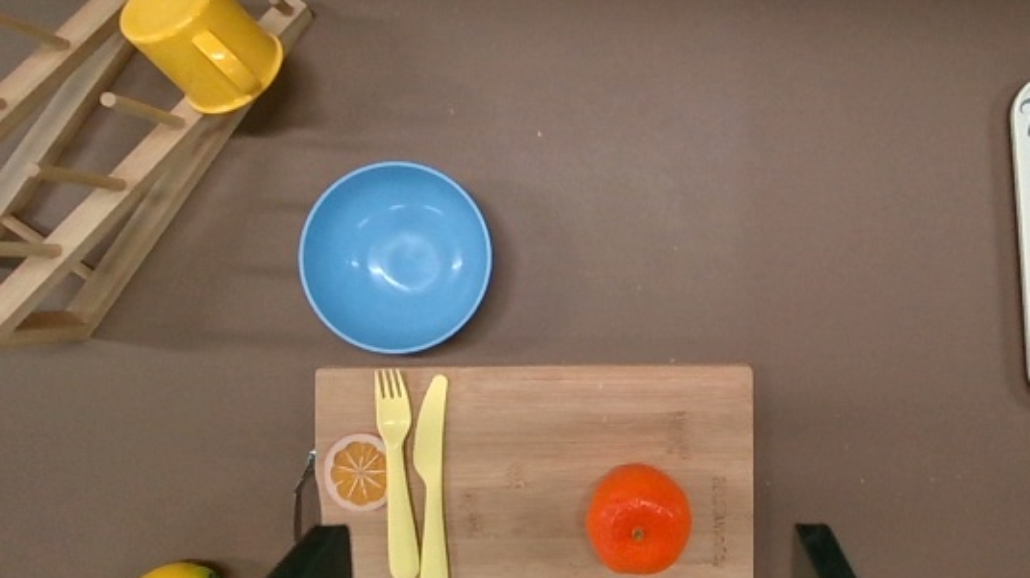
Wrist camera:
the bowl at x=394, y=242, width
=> 13.1 cm wide.
